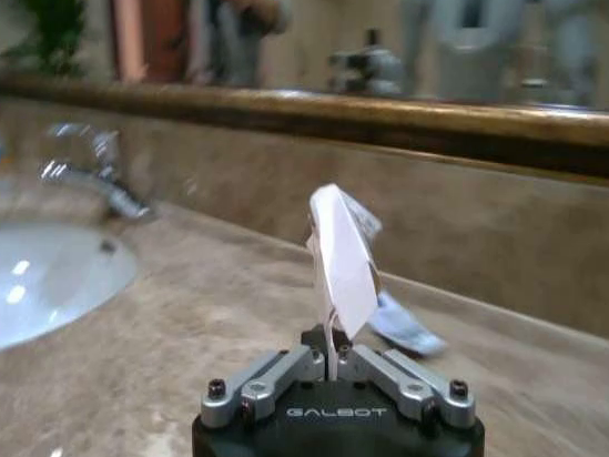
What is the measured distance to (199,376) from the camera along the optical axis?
32.5 centimetres

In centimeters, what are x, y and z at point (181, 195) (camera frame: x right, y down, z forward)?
(-23.7, -4.7, 69.2)

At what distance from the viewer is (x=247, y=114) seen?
573mm

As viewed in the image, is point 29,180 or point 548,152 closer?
point 548,152

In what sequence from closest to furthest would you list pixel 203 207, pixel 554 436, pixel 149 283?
1. pixel 554 436
2. pixel 149 283
3. pixel 203 207

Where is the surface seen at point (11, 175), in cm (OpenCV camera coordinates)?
(-70.9, -9.6, 86.8)

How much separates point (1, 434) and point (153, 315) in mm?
152

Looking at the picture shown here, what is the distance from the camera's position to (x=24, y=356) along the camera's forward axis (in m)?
0.340

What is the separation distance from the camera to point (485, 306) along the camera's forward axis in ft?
1.439

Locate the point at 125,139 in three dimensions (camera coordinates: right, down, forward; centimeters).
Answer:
(-37.2, -13.9, 74.7)

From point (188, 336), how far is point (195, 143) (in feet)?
1.140

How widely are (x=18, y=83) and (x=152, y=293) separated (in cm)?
80.4

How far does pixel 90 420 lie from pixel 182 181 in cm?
44.4

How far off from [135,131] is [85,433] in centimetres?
55.4

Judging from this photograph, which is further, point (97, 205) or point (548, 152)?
point (97, 205)

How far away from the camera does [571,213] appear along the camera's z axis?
0.380m

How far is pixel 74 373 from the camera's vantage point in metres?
0.325

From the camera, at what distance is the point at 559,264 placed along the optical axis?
39.4cm

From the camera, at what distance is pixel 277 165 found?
56.5cm

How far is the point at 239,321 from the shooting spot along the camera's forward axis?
400 mm

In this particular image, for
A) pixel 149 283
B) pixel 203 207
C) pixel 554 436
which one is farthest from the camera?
pixel 203 207

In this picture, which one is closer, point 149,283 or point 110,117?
point 149,283

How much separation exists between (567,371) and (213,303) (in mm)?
373
